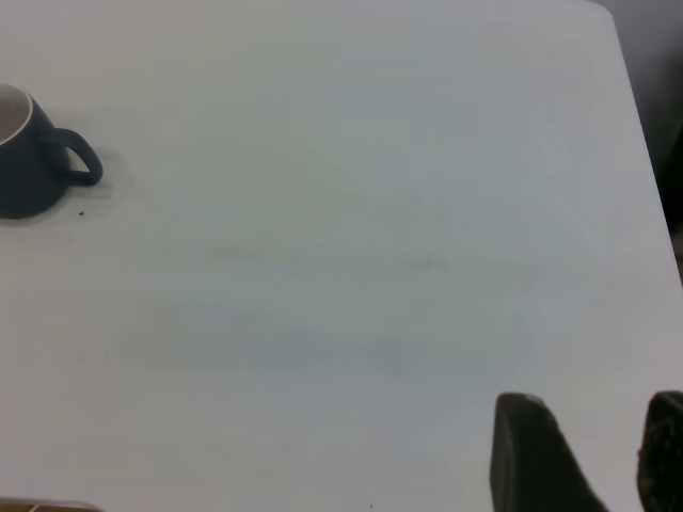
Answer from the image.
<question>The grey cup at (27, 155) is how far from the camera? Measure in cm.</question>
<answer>52.4</answer>
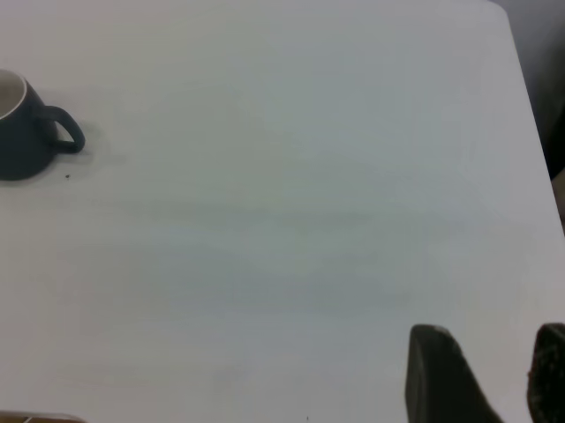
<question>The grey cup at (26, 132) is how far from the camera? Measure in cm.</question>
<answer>53.1</answer>
